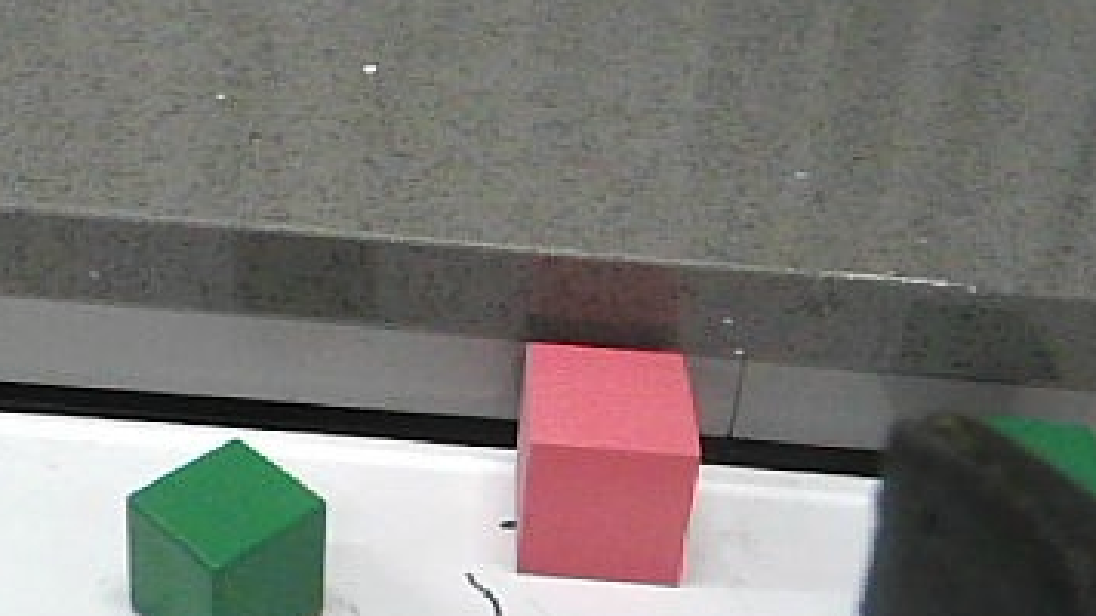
The large pink cube at (608, 435) is the target; the vertical direction the dark green cube at (226, 534) needs to travel in the image is up.
The dark green cube at (226, 534), compared to the large pink cube at (608, 435), appears on the left side in the image.
